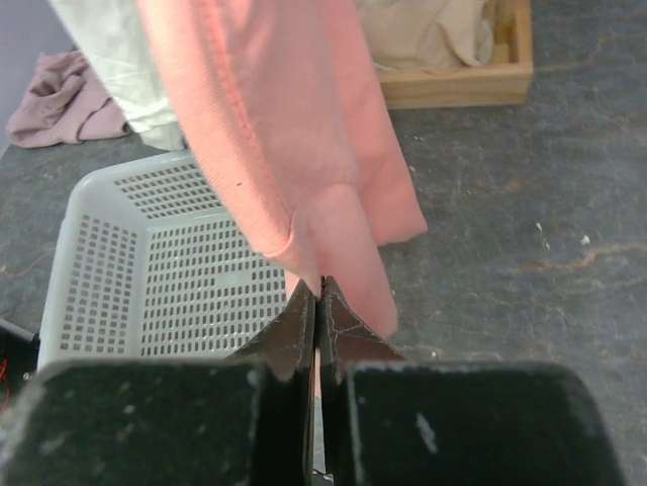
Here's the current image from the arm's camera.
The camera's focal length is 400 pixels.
[INFO] sensor-to-pixel column 172, row 286 distance: 52 centimetres.
[INFO] less depth (pixel column 563, row 197 vs pixel column 196, row 124): Pixel column 196, row 124.
[INFO] pixel column 228, row 158 range from camera: 11 centimetres.
